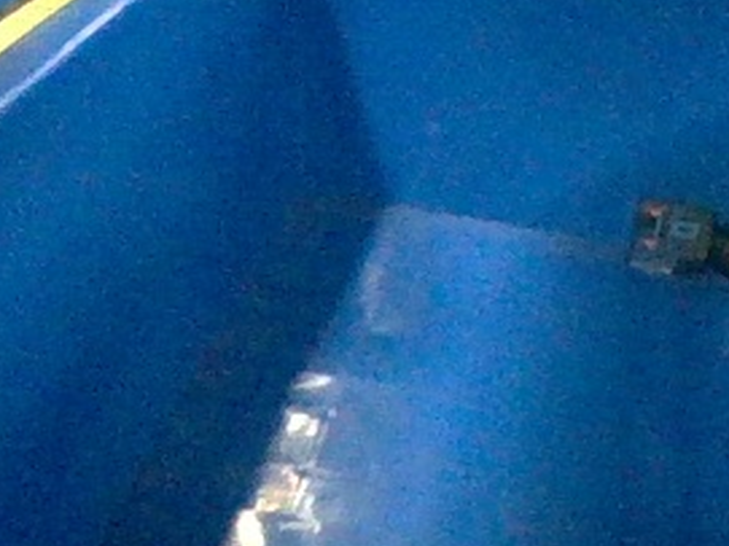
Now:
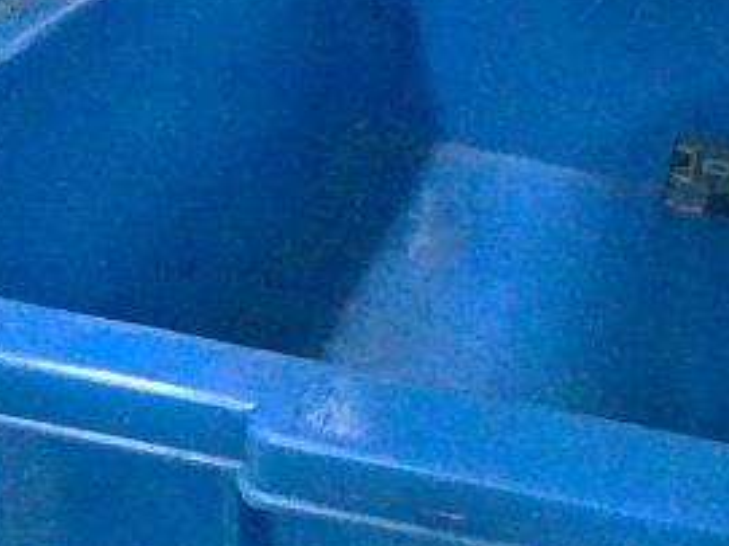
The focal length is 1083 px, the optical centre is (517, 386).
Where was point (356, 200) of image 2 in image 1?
[295, 283]
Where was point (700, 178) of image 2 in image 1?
[667, 241]
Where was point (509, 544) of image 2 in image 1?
out of view
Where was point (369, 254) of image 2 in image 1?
[309, 349]
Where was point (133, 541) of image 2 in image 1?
out of view
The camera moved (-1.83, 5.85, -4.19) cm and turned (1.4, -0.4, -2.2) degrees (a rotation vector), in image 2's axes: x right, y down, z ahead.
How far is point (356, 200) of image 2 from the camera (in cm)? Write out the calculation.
In image 1: (295, 283)
Lens distortion: small
Without the rotation = (295, 283) rotated by (-1.4, 0.4, 2.2) degrees = (307, 301)
Shift in y = 301 − 200 = 101 px
Pixels from centre = 301 − 386 = -85 px
Depth = (focal length × move down − pixels from centre × move ahead) ÷ shift = (1083 × 5.85 − (-85) × (-4.19)) ÷ 101 = (6335.55 − 356.15) ÷ 101 = 5979.4 ÷ 101 = 59.2 cm
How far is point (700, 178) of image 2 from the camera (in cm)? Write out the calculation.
In image 1: (667, 241)
Lens distortion: small
Without the rotation = (667, 241) rotated by (-1.4, 0.4, 2.2) degrees = (679, 274)
Shift in y = 274 − 178 = 96 px
Pixels from centre = 274 − 386 = -112 px
Depth = (focal length × move down − pixels from centre × move ahead) ÷ shift = (1083 × 5.85 − (-112) × (-4.19)) ÷ 96 = (6335.55 − 469.28) ÷ 96 = 5866.27 ÷ 96 = 61.1 cm
